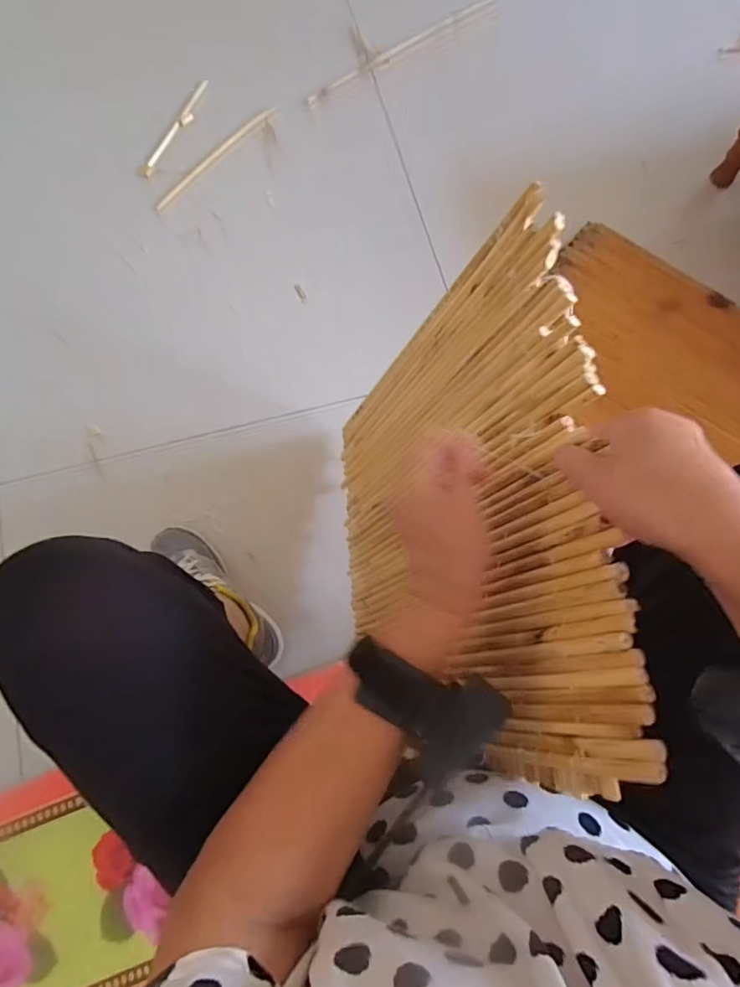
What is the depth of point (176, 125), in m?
0.979
